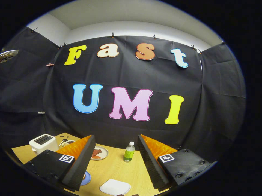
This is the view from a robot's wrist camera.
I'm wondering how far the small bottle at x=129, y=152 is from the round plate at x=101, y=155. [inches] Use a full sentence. The Euclidean distance from the round plate at x=101, y=155 to the small bottle at x=129, y=152 measures 9.9 in.
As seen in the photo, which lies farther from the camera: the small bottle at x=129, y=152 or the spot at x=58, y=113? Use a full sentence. Of the small bottle at x=129, y=152 and the spot at x=58, y=113, the one with the larger depth is the spot at x=58, y=113.
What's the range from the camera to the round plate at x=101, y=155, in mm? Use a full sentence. Along the camera's viewing axis, the round plate at x=101, y=155 is 528 mm out.
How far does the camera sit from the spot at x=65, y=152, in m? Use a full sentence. The spot at x=65, y=152 has a depth from the camera of 0.065 m.
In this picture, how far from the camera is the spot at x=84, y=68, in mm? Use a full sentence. In this image, the depth of the spot at x=84, y=68 is roughly 788 mm.
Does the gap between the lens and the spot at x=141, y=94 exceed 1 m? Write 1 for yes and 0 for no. 0
